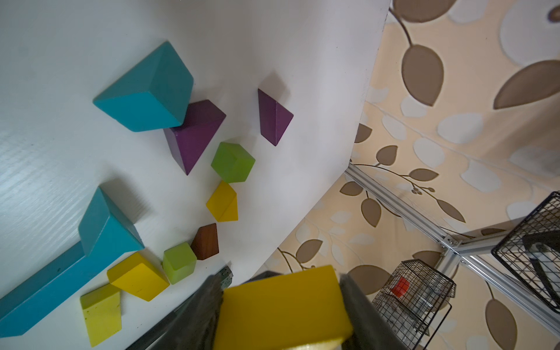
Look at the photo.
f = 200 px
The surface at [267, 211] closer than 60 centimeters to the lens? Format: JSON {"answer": true}
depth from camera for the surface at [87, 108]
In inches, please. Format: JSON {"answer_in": 4.6}
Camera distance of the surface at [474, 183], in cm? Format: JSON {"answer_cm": 43.9}
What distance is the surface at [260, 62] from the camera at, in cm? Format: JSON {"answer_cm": 18.5}
